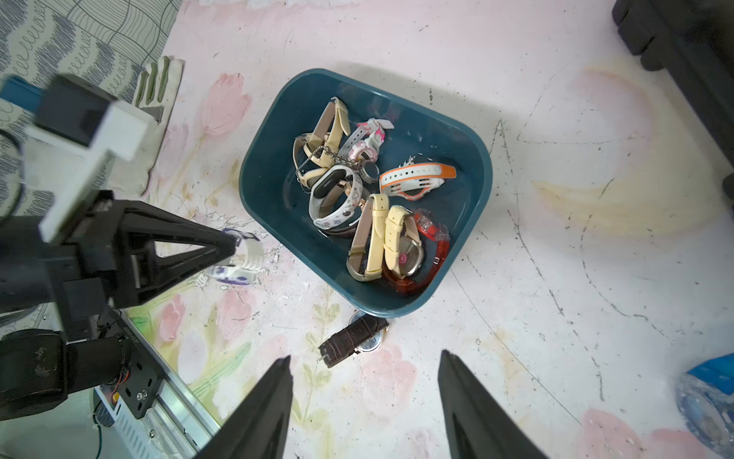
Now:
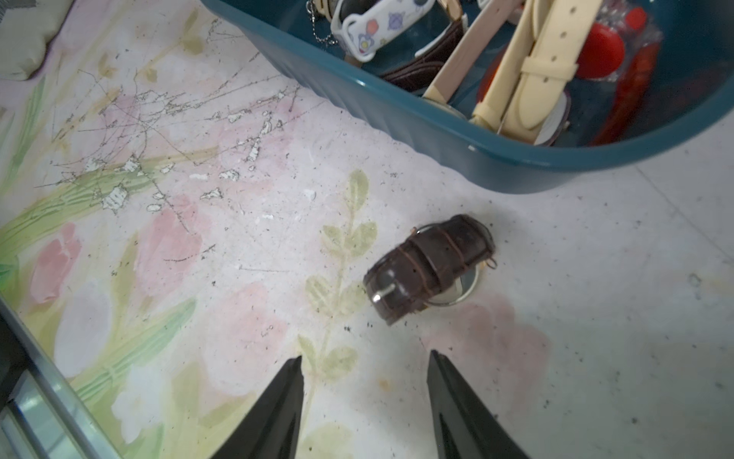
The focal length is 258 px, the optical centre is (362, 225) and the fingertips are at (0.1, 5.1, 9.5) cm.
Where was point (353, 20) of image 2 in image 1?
[318, 220]
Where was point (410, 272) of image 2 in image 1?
[344, 341]
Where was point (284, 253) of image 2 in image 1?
[294, 318]
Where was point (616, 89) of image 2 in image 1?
[438, 250]
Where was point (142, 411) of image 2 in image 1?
[228, 402]
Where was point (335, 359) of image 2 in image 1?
[321, 376]
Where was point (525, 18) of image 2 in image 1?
[373, 228]
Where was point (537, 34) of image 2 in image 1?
[383, 235]
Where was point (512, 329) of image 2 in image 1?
[400, 362]
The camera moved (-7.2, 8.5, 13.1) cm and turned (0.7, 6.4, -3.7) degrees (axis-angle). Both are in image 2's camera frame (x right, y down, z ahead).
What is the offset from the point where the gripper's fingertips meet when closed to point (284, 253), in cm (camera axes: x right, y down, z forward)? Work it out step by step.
In image 1: (294, 318)
Lens distortion: small, but non-square pixels can throw off triangulation
Depth by eye ≈ 16.7 cm
Right of the camera = (x - centre x) × depth / focal length = (284 - 362) × 16.7 / 258 = -5.0 cm
Down from the camera = (y - centre y) × depth / focal length = (253 - 225) × 16.7 / 258 = 1.8 cm
Offset = (right, down, depth) - fingertips = (-5.0, 1.8, 16.7) - (0.1, 5.1, 9.5) = (-5.1, -3.3, 7.2) cm
Between the fingers? no
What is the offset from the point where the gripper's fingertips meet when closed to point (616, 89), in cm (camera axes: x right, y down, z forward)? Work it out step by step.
In image 1: (438, 250)
Lens distortion: small
Without the rotation = (438, 250) rotated by (-0.7, -6.4, 3.7) degrees = (406, 256)
Parallax in x = 406 - 616 = -210 px
Pixels from centre = 406 - 362 = 44 px
Depth = (focal length × move right - pixels from centre × move ahead) / parallax = (258 × (-7.2) - 44 × 13.1) / (-210) = (-1857.6 - 576.4) / (-210) = -2434 / (-210) = 11.6 cm
Right of the camera ≈ 11.5 cm
Down from the camera ≈ -5.7 cm
Offset = (right, down, depth) - fingertips = (11.5, -5.7, 11.6) - (0.1, 5.1, 9.5) = (11.4, -10.8, 2.1) cm
Between the fingers? no
